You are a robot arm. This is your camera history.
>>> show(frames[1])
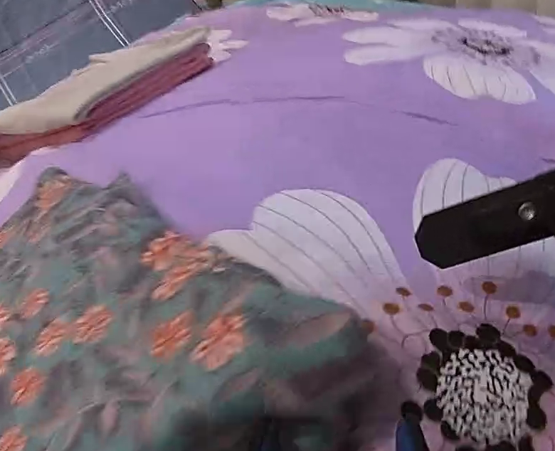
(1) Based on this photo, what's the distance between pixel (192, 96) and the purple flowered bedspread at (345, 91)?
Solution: 5.6 inches.
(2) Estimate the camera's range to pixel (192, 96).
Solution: 14.1 inches.
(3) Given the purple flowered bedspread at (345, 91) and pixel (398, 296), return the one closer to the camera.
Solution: Pixel (398, 296).
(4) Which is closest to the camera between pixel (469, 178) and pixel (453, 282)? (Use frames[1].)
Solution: Pixel (453, 282).
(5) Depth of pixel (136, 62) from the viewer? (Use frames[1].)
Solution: 17.1 inches.
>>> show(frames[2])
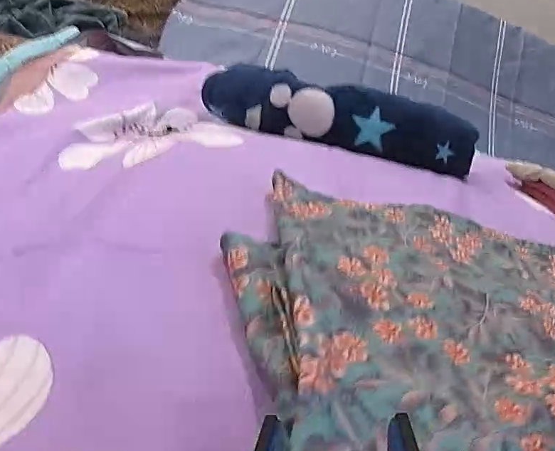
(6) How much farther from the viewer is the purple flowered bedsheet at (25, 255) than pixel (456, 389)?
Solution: 2.5 inches.
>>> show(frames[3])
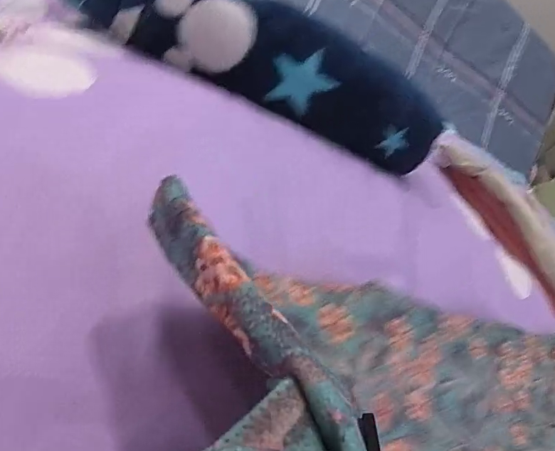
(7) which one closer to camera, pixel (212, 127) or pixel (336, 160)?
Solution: Pixel (212, 127).
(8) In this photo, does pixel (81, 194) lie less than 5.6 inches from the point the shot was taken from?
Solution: No.
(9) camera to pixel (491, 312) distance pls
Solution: 12.7 inches.
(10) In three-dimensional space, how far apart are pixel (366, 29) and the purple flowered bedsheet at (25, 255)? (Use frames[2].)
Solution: 41.9 inches.
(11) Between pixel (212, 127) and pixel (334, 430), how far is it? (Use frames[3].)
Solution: 9.0 inches.
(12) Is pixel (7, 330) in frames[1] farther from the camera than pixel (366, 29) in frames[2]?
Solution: No.
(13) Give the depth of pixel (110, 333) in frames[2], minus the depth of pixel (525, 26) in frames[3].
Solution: -35.4 inches.
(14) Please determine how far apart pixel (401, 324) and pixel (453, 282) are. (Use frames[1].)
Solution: 1.2 inches.
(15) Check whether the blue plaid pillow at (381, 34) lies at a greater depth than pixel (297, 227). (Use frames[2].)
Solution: Yes.
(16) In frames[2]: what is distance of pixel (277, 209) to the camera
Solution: 12.1 inches.
